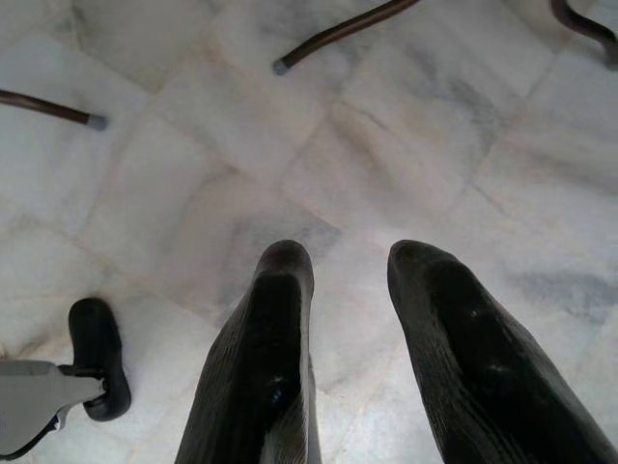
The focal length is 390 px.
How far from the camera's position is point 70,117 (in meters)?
0.644

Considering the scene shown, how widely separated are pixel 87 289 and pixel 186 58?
0.446 metres

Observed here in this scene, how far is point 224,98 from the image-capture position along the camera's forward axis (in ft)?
2.306

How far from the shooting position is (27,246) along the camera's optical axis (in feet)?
2.192

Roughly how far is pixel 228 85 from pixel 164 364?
0.501 m

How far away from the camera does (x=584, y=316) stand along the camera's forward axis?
684mm

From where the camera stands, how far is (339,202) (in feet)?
2.263

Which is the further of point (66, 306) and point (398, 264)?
point (66, 306)

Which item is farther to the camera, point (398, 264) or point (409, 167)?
point (409, 167)

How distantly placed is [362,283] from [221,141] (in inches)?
13.96

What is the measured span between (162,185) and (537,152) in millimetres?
683

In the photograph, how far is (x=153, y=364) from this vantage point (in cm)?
65.0

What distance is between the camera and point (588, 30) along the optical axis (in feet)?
2.078

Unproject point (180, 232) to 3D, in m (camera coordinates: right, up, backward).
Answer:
(-0.222, -0.006, -0.677)

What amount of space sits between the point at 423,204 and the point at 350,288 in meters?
0.199

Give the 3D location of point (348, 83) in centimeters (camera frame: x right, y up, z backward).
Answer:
(7.4, 26.7, -71.2)

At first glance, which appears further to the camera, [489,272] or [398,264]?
[489,272]

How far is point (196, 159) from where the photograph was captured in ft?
2.265

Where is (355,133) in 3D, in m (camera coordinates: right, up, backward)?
(0.087, 0.172, -0.703)

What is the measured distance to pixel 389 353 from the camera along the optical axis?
0.665 m

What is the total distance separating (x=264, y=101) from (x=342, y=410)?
555mm
